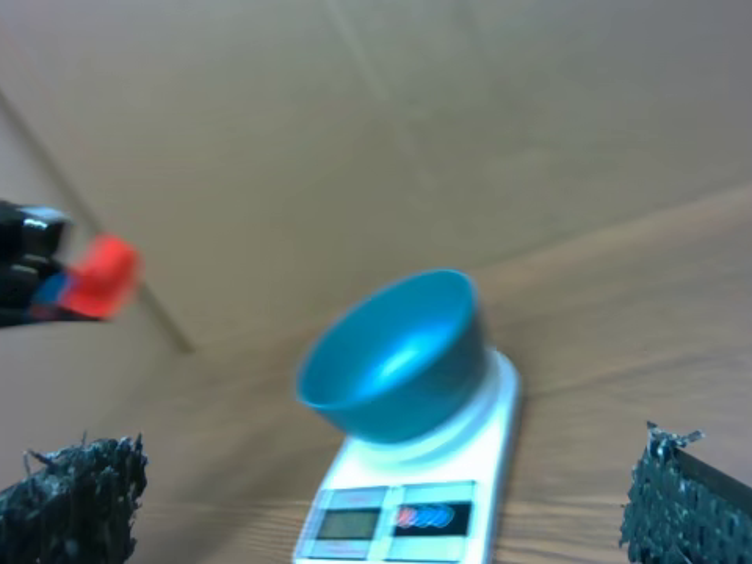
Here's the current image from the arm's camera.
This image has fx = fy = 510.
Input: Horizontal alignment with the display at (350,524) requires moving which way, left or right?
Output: It's left for the display at (350,524).
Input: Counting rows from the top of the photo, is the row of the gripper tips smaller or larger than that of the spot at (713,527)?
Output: The row number is smaller for the gripper tips.
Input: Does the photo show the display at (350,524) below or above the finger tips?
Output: In the photo, the display at (350,524) is below the finger tips.
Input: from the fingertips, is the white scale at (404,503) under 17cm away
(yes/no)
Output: No.
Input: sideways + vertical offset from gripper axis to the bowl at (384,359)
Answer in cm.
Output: Move 1.0cm left and 20.1cm down.
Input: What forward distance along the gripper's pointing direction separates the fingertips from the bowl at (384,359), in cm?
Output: 34.0cm forward.
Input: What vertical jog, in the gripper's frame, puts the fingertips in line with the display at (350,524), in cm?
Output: Shift 24.8cm down.
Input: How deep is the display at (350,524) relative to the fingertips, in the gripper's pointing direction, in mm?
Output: About 194mm, forward only.
